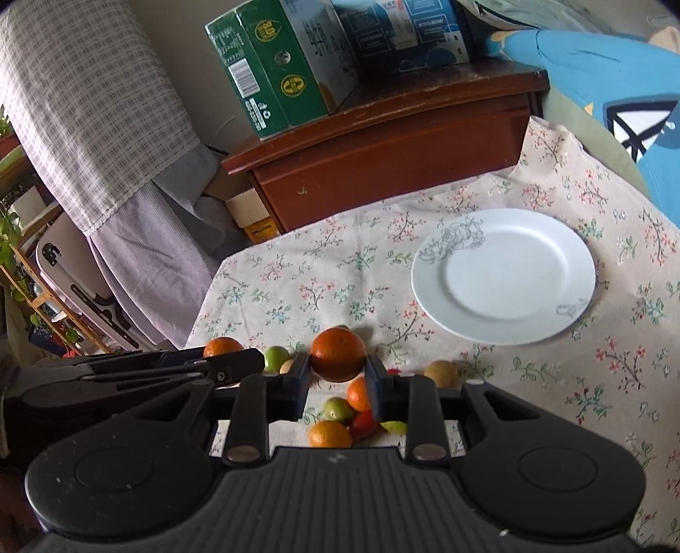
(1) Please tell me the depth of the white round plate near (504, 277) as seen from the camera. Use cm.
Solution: Roughly 30.3 centimeters from the viewpoint.
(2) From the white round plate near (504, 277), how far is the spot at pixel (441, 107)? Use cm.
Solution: Around 24.1 centimeters.
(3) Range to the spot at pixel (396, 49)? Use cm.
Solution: 49.1 centimeters from the camera.
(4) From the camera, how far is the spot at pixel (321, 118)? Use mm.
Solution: 383 millimeters or so.
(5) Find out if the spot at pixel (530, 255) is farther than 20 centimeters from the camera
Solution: yes
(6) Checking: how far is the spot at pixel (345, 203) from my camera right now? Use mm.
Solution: The camera is 490 millimeters from the spot at pixel (345, 203).
